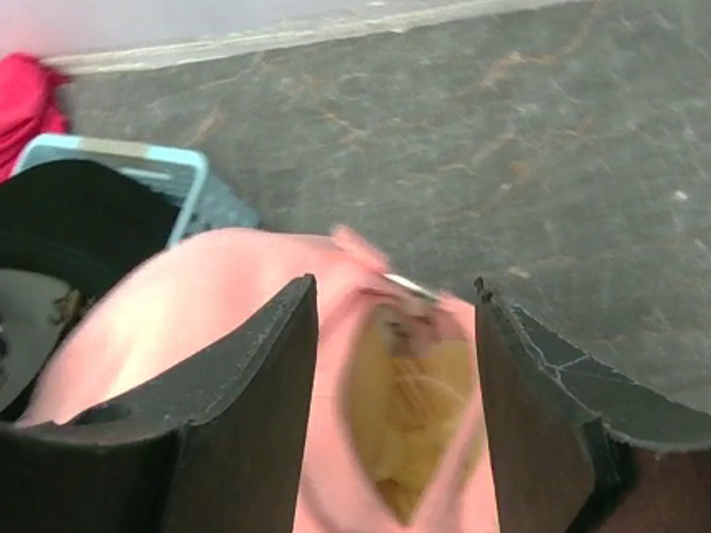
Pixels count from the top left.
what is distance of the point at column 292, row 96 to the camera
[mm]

about 550 mm

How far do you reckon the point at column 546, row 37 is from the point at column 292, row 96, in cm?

about 21.8 cm

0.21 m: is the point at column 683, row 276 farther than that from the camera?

yes

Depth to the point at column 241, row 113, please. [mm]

about 572 mm

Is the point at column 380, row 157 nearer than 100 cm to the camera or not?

yes

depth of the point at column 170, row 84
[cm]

about 63.2 cm

